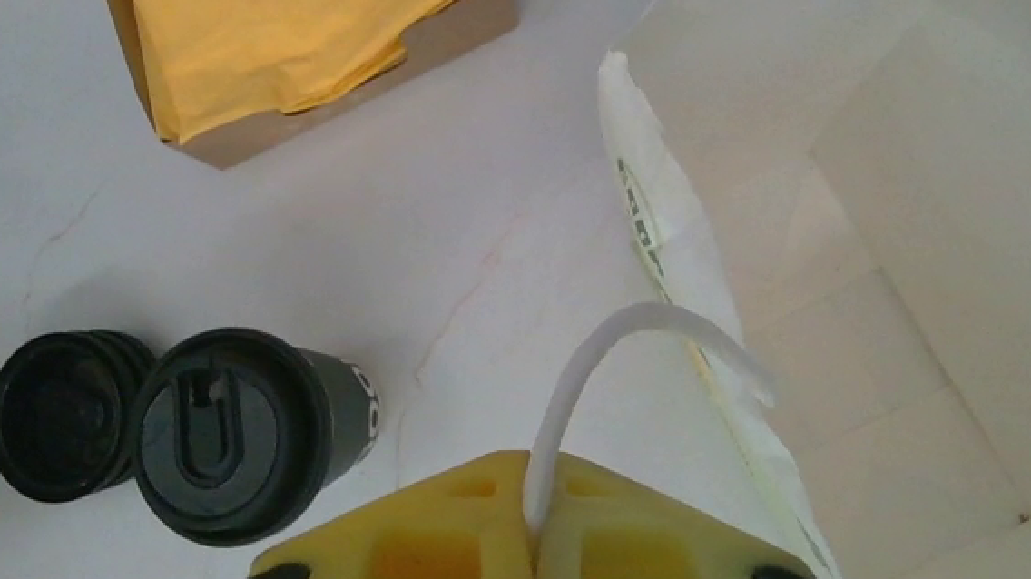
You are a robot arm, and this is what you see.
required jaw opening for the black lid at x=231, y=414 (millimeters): 80
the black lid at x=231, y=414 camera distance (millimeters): 283
